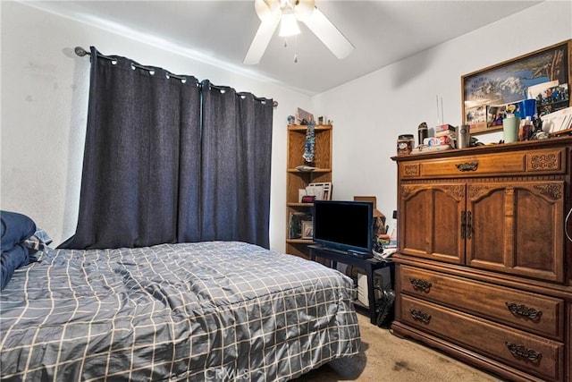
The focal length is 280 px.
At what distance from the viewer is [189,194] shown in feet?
8.79

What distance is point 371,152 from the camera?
10.4 ft

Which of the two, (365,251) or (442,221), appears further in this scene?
(365,251)

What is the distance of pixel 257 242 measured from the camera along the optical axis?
10.3 feet

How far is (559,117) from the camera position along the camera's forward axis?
1.65 meters

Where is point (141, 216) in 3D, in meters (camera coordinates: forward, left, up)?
(2.45, 1.26, -0.22)

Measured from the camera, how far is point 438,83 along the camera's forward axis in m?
2.58

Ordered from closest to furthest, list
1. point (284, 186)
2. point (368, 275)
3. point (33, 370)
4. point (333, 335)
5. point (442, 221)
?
point (33, 370)
point (333, 335)
point (442, 221)
point (368, 275)
point (284, 186)

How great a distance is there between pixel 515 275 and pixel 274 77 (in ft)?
9.58

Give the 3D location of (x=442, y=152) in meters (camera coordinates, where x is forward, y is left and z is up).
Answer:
(2.01, -1.12, 0.28)

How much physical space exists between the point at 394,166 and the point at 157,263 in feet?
7.69

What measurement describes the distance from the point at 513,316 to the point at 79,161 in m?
3.25

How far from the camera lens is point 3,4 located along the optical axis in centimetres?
202

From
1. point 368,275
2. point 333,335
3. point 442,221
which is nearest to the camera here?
point 333,335

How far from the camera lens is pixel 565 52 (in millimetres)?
1880

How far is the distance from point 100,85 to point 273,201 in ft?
6.79

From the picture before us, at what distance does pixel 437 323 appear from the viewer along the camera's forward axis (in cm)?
200

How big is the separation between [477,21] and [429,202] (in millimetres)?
1505

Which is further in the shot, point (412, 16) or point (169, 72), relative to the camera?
point (169, 72)

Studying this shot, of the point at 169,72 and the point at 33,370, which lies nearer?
the point at 33,370

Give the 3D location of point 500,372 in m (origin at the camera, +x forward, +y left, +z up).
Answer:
(1.67, -1.28, -1.08)

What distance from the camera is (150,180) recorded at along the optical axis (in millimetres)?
2496

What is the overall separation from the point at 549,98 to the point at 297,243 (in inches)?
105
